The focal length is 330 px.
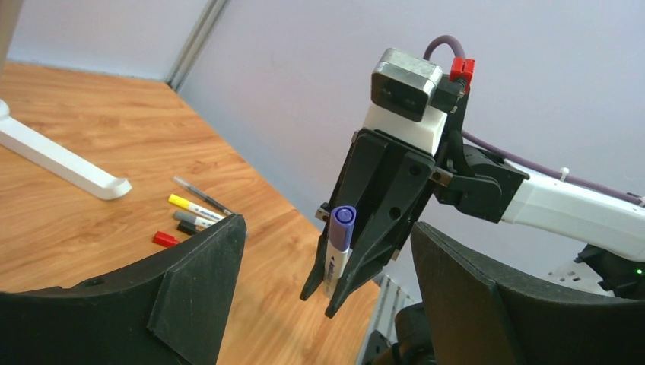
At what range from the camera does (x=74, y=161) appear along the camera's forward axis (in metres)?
0.412

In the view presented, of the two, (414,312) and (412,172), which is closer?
(412,172)

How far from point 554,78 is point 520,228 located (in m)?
0.297

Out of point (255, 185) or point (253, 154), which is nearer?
point (255, 185)

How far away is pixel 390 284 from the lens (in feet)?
2.512

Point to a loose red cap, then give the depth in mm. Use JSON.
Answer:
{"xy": [163, 239], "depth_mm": 428}

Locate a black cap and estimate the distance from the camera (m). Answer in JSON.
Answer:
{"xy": [186, 226], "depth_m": 0.471}

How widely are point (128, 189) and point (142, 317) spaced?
430 mm

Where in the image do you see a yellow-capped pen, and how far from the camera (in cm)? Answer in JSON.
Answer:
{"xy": [194, 206], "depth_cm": 51.3}

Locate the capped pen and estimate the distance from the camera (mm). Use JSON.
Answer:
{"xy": [339, 243], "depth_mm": 174}

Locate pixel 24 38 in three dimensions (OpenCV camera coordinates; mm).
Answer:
(-490, -238, 526)

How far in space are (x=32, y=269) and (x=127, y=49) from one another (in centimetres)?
53.8

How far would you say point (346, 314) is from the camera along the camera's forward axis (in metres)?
0.574

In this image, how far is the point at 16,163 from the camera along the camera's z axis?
1.257ft

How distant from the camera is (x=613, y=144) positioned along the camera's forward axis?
1.961ft

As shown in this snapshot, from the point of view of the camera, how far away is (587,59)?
58.5 cm

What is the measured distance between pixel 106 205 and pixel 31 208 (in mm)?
75

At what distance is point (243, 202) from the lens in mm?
626

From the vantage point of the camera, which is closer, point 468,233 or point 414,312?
point 414,312

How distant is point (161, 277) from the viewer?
3.08 inches

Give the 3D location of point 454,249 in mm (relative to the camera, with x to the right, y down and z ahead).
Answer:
(40, 20, 105)
